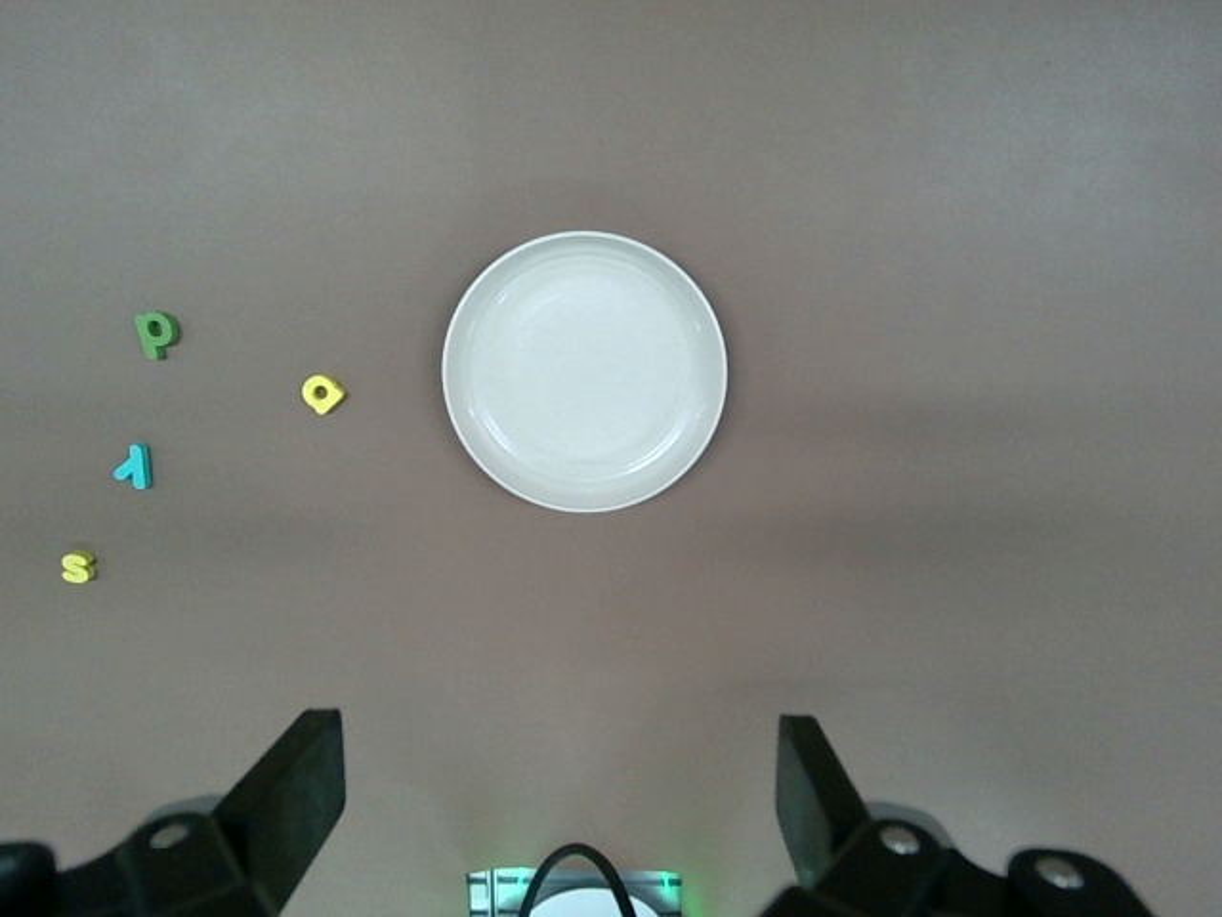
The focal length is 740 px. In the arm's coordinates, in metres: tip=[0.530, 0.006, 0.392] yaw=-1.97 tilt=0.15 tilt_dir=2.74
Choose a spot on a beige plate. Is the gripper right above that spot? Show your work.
Beige plate: at (585, 371)
Where the gripper would land: (595, 400)
Gap right in the picture: about -0.007 m
Gap up in the picture: about 0.021 m
Picture right, in the arm's axes = (cos(yaw), sin(yaw)) = (cos(-1.97), sin(-1.97)) = (-0.389, -0.921)
Picture up, in the arm's axes = (-sin(yaw), cos(yaw)) = (0.921, -0.389)
Move = gap right * picture right + gap up * picture up = -0.007 * (-0.389, -0.921) + 0.021 * (0.921, -0.389) = (0.022, -0.002) m
Goal = tip + move = (0.530, 0.006) + (0.022, -0.002) = (0.552, 0.004) m
Length of the move = sqrt(0.022^2 + (-0.002)^2) = 0.022 m
Lined up (within 0.02 m)? 0.022 >= 0.02, so no
